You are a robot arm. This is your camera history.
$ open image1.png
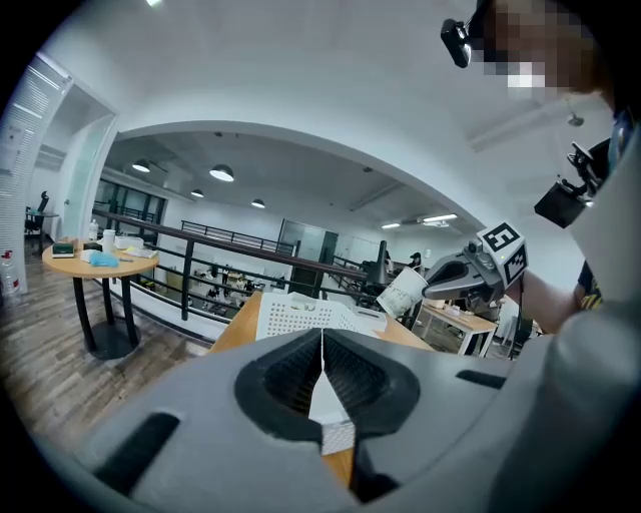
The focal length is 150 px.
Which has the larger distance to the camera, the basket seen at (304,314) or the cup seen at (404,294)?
the basket

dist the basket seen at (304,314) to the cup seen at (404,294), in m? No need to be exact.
0.3 meters

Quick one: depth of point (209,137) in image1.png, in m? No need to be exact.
2.7 meters

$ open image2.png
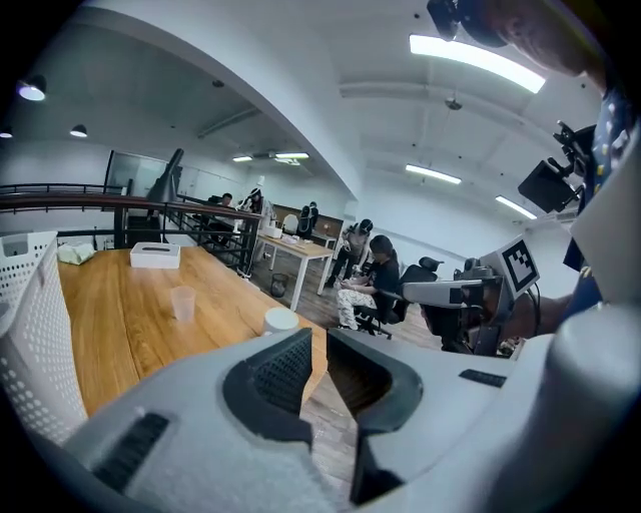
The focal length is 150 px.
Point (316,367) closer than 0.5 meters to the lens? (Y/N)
Y

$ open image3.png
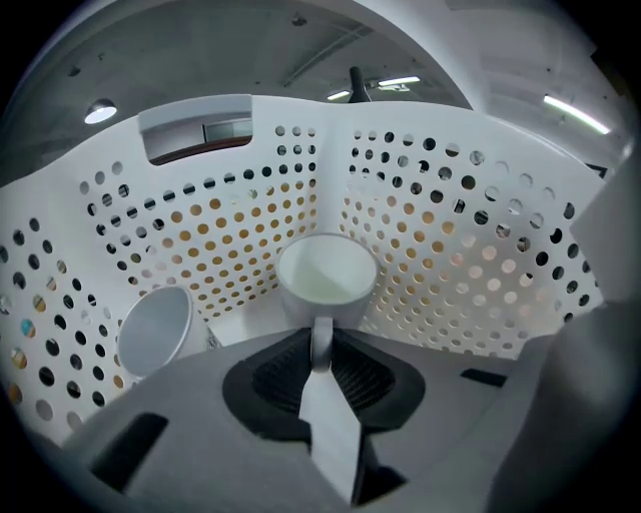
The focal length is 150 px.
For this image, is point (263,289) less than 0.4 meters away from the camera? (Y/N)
Y

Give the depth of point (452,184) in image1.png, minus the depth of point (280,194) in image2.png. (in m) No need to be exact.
-3.7 meters

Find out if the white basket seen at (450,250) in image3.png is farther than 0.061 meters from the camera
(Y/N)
Y

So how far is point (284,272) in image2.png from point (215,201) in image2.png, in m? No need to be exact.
2.2 meters

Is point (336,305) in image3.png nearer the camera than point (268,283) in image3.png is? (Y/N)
Y

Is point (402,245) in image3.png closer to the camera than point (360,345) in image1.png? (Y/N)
N

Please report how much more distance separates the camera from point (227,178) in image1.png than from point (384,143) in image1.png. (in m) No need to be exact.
1.3 meters

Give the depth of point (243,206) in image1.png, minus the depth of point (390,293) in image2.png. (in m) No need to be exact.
4.5 meters

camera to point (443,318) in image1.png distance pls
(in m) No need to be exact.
1.4 meters

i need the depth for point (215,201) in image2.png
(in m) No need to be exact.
2.8 meters

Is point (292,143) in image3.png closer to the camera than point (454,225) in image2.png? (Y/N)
Y

